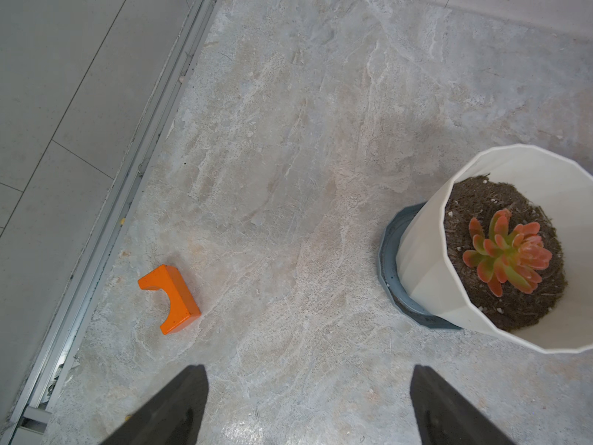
Input: How far across, left or right, is the reddish succulent at x=508, y=257 from the jaws?
a) 155 millimetres left
b) 155 millimetres right
Output: b
Input: How far apart sideways are the gripper tips and the soil at x=479, y=197, and in what direction?
a) 152 millimetres right
b) 152 millimetres left
Output: a
Input: How far off is the orange block at x=165, y=279 from whoever took this picture?
a) 255 millimetres
b) 154 millimetres
Output: a
Input: Exercise: find the lateral displacement from the fingertips to the orange block at x=165, y=279.
a) 148 millimetres left
b) 148 millimetres right
Output: a
Input: Up or down in my own frame, to aim at the soil at x=479, y=197?
a) up
b) down
Output: a
